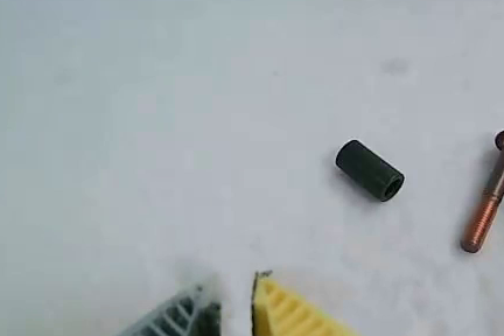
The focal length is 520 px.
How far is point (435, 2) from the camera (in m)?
0.379
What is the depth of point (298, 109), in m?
0.339
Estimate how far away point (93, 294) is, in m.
0.280
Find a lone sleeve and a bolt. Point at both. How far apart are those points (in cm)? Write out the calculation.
Lone sleeve: at (369, 170), depth ≈ 28.1 cm
Bolt: at (495, 189), depth ≈ 26.9 cm
Difference in the image plane ≈ 6.2 cm
Depth difference = 28.1 − 26.9 = 1.2 cm
Distance = √(difference in the image plane² + depth difference²) = √(6.2² + 1.2²) = 6.3 cm
